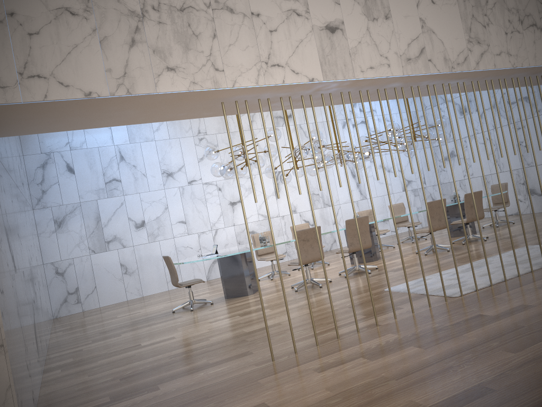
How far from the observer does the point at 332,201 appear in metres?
4.76

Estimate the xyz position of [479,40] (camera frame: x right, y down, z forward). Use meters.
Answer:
(2.44, -1.91, 5.48)

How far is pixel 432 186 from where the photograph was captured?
15355 mm

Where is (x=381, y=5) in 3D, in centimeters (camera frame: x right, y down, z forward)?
(116, -208, 494)

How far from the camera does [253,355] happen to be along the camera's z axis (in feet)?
15.2

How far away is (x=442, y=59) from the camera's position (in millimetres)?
5211

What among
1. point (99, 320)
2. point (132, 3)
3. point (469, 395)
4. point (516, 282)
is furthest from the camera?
point (99, 320)

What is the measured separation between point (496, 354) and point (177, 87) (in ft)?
10.7

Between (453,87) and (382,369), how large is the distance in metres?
4.10

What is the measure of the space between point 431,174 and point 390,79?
11.1 m

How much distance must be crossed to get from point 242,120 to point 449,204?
5996 millimetres

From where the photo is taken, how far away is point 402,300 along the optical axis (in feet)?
18.8

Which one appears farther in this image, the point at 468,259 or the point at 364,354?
the point at 468,259

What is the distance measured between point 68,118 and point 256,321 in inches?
136

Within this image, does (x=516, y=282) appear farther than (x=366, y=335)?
Yes

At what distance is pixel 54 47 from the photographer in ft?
11.8

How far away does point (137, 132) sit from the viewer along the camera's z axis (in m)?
11.7

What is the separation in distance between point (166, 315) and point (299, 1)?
5.58 metres

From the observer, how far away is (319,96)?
5.17m

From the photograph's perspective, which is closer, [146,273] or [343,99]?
[343,99]

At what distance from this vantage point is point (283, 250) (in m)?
13.0

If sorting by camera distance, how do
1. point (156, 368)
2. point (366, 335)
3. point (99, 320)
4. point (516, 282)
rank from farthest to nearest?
point (99, 320)
point (516, 282)
point (156, 368)
point (366, 335)

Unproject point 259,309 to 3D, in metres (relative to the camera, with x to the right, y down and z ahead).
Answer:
(-0.18, 1.56, 6.94)
